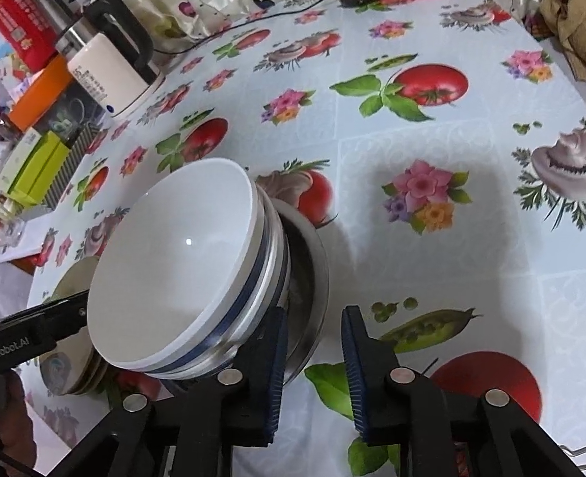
Input: Camera distance of the surface at (326,65)?
A. 31.0 centimeters
B. 16.6 centimeters
C. 58.1 centimeters
D. 8.8 centimeters
Output: A
Input: Report the depth value at the surface at (414,239).
A. 30.4 centimeters
B. 6.1 centimeters
C. 10.4 centimeters
D. 17.8 centimeters
Output: D
Input: distance camera the surface at (249,441)
A. 6.5 centimeters
B. 10.5 centimeters
Output: A
Input: Compute the depth of the surface at (100,185) in camera coordinates.
A. 12.2 centimeters
B. 42.5 centimeters
C. 79.4 centimeters
D. 22.8 centimeters
Output: B
Input: From this vantage point, how far off is the surface at (192,227)?
A. 27.8 centimeters
B. 16.9 centimeters
Output: B
Input: depth from camera for the surface at (462,268)
A. 5.6 centimeters
B. 9.4 centimeters
C. 3.4 centimeters
D. 15.7 centimeters
Output: D
Input: distance camera the surface at (124,239)
A. 16.2 centimeters
B. 5.2 centimeters
C. 9.1 centimeters
Output: A
